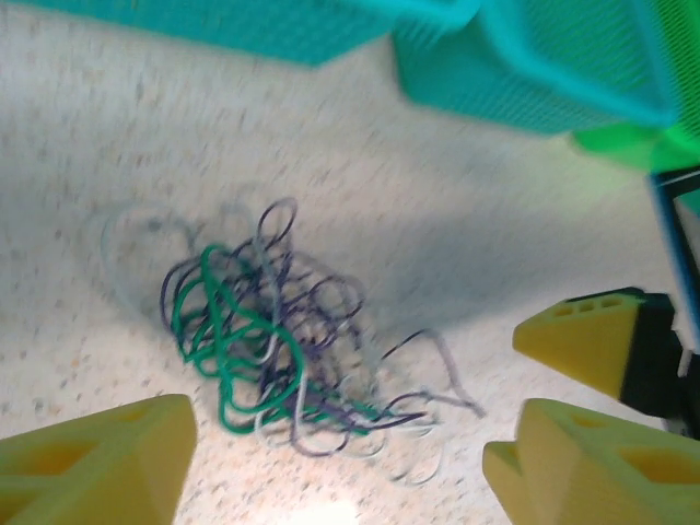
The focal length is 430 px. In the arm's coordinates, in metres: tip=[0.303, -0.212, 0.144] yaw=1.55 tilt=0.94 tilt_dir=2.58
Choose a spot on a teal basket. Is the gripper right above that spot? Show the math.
Teal basket: pixel (545, 66)
Spot straight below the gripper: (191, 402)
Gap right in the image ≈ 0.152 m
Gap up in the image ≈ 0.190 m
Image right, in the arm's axes = (cos(yaw), sin(yaw)) = (cos(1.55), sin(1.55)) = (0.021, 1.000)
Image up, in the arm's axes = (-sin(yaw), cos(yaw)) = (-1.000, 0.021)
Move = gap right · image right + gap up · image up = 0.152 · (0.021, 1.000) + 0.190 · (-1.000, 0.021) = (-0.187, 0.156) m
Goal = tip + move = (0.303, -0.212) + (-0.187, 0.156) = (0.116, -0.056) m
Length of the move = √((-0.187)² + 0.156²) = 0.244 m
Lined up (within 0.02 m)? 0.244 ≥ 0.02, so no
